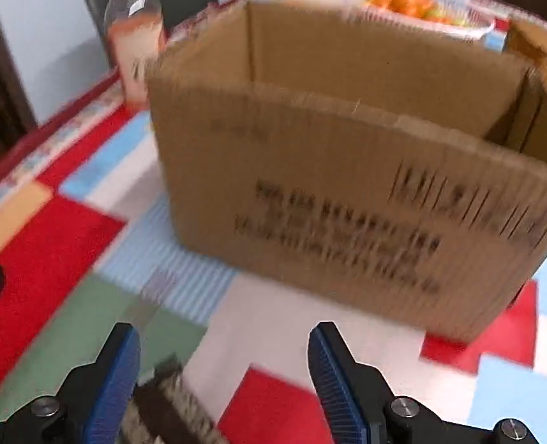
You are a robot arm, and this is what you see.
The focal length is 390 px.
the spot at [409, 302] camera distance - 23.4 centimetres
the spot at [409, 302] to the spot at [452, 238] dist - 6.6 centimetres
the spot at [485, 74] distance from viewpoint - 24.6 centimetres
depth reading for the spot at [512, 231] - 16.4 centimetres
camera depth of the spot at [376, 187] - 18.2 centimetres
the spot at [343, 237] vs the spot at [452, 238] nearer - the spot at [452, 238]
